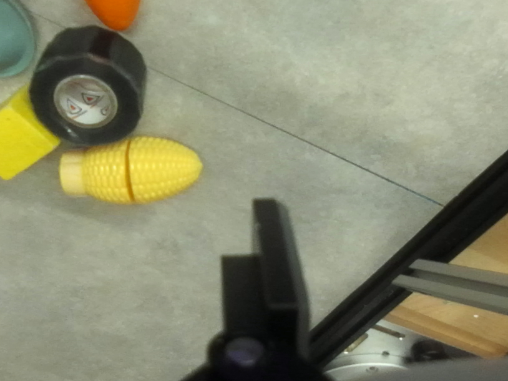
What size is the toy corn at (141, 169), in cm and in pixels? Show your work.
True size ≈ 7.9 cm
Opposite edges: (59, 169), (201, 169)
Size in the image = 201 − 59 = 142 px
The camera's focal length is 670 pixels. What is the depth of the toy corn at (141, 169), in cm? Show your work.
Distance from the camera = focal length × true size ÷ size in the image = 670 × 7.9 ÷ 142 = 37.3 cm
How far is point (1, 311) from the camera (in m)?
0.50
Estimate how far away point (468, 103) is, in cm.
36.5
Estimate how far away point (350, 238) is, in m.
0.44
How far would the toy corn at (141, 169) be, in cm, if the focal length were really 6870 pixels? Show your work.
Distance from the camera = focal length × true size ÷ size in the image = 6870 × 7.9 ÷ 142 = 382.2 cm
